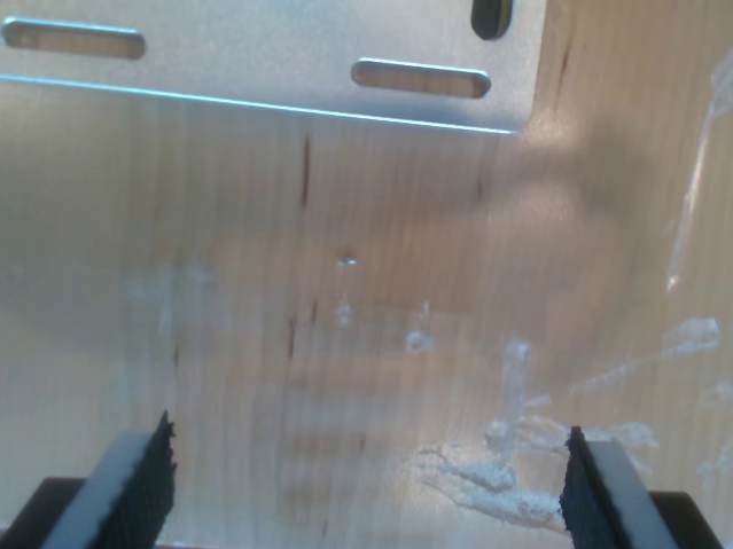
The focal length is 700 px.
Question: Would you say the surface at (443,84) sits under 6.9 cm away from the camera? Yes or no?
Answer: No

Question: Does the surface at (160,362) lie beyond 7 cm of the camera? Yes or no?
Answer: Yes

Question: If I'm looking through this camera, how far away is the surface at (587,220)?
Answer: 16.5 cm

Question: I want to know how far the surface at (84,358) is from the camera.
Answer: 16.8 cm

